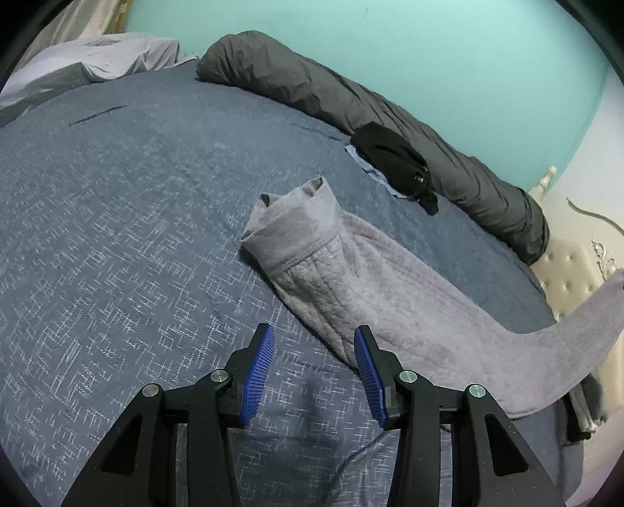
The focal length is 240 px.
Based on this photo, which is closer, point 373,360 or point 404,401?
point 404,401

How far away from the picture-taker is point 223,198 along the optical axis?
0.283 m

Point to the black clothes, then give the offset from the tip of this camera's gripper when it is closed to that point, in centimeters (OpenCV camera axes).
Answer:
(394,164), offset (22.6, -31.6, 46.9)

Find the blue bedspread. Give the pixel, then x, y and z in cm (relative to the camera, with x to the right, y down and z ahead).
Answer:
[117,234], at (-19.6, -3.1, 18.0)

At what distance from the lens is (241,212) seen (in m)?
0.284

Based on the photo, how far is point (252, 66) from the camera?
595mm

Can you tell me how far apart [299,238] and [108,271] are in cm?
18.2

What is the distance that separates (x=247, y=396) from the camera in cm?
7.0

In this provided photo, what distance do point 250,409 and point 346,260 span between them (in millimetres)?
164

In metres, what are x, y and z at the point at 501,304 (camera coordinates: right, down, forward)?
(0.514, 0.105, 0.502)

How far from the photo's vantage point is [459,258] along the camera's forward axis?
533mm

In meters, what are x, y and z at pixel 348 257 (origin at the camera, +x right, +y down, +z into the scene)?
(0.032, -0.007, 0.216)

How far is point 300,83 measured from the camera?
0.648 m

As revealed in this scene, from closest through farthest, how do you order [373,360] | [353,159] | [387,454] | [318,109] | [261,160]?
[373,360]
[387,454]
[261,160]
[353,159]
[318,109]

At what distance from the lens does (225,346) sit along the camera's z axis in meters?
0.182

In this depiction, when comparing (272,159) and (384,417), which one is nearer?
(384,417)

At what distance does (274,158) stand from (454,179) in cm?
75.0

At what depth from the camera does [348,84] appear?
2.377 feet

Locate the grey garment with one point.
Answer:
(390, 304)

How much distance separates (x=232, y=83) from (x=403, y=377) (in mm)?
957
